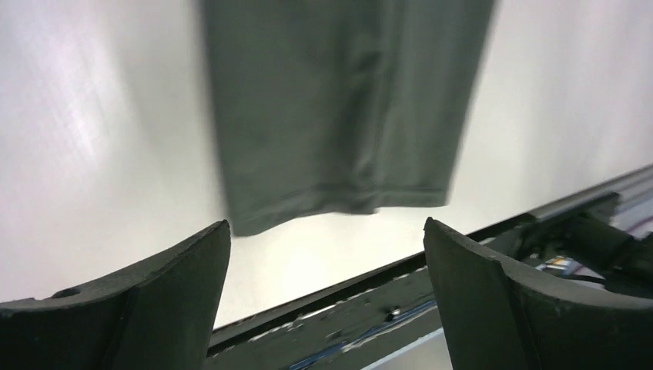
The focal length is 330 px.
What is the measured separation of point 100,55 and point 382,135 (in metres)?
0.18

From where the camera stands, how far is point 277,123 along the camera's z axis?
0.713 ft

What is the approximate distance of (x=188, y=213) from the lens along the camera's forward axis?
220mm

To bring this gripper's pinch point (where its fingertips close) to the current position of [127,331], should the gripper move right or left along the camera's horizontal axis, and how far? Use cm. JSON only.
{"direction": "left", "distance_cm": 4.2}

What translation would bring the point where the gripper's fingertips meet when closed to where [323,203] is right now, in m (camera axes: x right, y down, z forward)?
(-0.004, -0.005, 0.106)

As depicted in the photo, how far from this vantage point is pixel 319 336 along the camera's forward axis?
0.33 m

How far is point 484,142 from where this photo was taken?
318 mm

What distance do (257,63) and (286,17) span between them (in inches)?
1.23

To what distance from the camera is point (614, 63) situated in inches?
14.08

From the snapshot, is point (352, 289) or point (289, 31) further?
point (352, 289)

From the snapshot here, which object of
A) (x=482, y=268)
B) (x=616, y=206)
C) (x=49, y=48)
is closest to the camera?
(x=482, y=268)

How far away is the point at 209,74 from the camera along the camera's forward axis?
0.624 feet

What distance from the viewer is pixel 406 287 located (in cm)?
35.5

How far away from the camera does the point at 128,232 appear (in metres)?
0.21

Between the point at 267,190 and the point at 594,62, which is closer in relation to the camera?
the point at 267,190

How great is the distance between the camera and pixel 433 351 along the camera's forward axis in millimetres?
438

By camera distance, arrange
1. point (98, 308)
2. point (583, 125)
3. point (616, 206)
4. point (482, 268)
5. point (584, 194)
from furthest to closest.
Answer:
point (616, 206), point (584, 194), point (583, 125), point (482, 268), point (98, 308)

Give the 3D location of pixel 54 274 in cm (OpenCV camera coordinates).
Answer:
(-16.7, 5.3, 19.9)

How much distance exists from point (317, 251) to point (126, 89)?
0.18 metres

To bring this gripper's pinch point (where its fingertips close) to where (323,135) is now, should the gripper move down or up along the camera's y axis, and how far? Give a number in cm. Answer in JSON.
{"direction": "up", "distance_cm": 5.4}

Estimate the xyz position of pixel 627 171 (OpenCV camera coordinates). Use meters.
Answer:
(0.429, -0.022, 0.480)

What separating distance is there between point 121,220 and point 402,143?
20.6 centimetres

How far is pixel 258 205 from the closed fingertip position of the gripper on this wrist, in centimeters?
9.6

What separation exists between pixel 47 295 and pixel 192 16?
188mm

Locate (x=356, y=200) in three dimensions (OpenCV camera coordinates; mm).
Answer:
(19, 11, 250)

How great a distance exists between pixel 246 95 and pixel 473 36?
0.18 metres

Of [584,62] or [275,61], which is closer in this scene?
[275,61]
